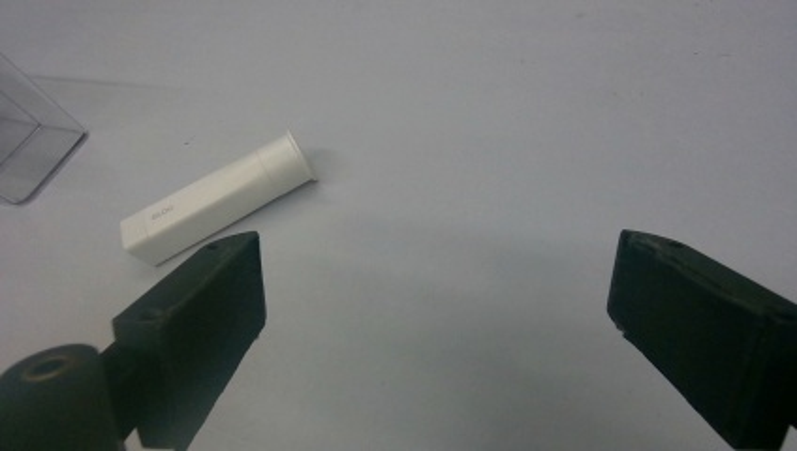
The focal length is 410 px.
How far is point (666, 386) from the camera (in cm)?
13.1
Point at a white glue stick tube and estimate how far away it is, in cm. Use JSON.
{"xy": [181, 220], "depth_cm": 17.8}
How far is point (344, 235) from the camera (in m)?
0.18
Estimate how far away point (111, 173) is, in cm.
23.1
